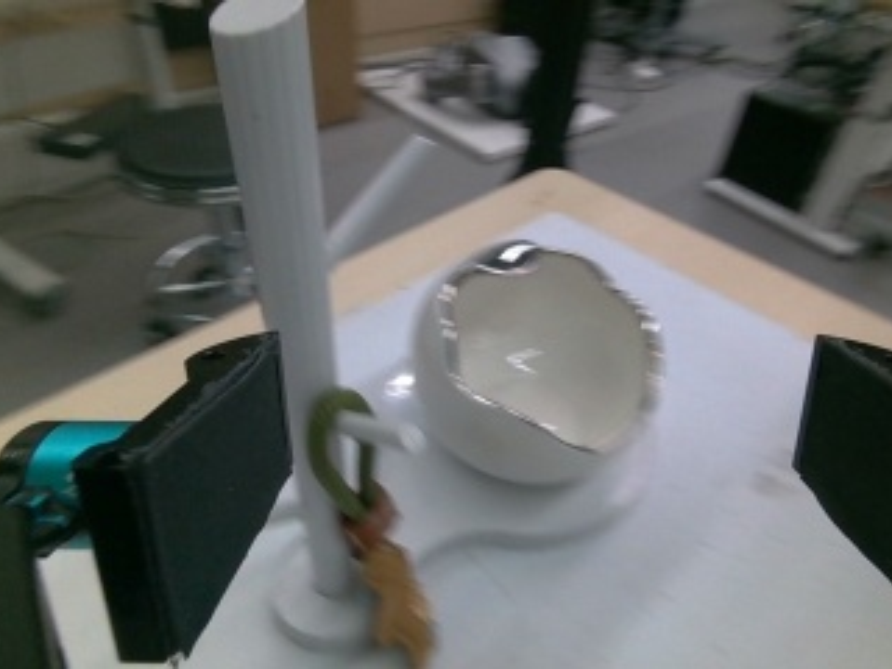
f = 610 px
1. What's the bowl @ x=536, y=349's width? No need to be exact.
12 cm.
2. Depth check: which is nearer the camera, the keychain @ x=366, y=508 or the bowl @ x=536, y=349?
The keychain.
